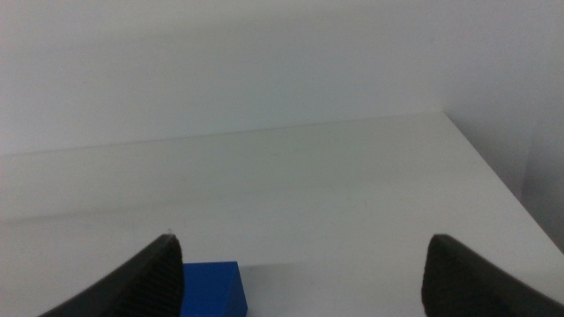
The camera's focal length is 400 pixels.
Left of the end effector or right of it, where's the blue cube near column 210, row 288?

left

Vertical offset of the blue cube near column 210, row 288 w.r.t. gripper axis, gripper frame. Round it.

down by 11 cm

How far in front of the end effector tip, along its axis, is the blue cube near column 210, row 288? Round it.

around 13 cm

